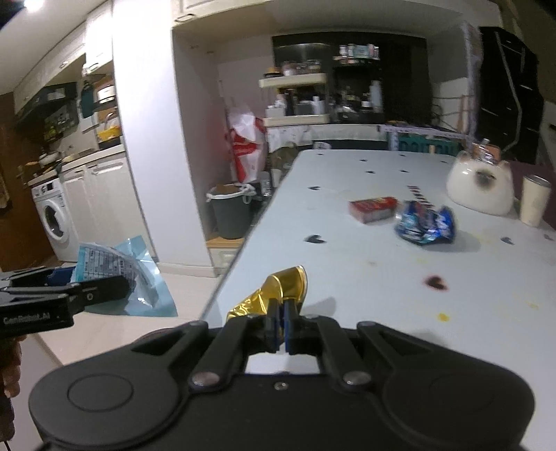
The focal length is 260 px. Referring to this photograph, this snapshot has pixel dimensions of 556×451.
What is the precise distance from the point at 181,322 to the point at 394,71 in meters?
1.875

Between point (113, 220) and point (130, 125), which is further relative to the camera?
point (113, 220)

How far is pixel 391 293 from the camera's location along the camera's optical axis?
0.924ft

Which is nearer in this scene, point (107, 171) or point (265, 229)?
point (265, 229)

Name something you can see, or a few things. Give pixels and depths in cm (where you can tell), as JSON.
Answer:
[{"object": "white table", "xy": [365, 278], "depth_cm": 31.1}, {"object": "gold foil wrapper", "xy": [275, 291], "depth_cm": 14.7}, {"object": "white cat-shaped jar", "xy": [480, 187], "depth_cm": 42.9}, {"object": "cream cup", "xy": [533, 200]}, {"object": "washing machine", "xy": [52, 215]}, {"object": "crushed blue can", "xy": [426, 224], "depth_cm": 34.9}]

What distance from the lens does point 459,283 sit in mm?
276

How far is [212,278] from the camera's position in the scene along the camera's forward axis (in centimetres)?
157.7

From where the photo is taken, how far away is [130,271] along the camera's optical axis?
187 mm

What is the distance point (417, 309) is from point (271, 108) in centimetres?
117.2

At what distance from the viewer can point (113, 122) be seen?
1.544 m

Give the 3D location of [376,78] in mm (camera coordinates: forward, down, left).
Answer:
(1029, -794, -446)

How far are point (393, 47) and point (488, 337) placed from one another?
1609 mm

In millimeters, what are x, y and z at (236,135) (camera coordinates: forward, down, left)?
(1423, -620, 286)

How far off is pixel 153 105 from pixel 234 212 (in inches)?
29.45

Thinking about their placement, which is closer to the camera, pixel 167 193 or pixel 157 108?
pixel 157 108

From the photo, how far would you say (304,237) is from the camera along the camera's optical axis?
41.7 cm

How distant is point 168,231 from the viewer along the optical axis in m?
1.489

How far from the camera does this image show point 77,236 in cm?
170.3
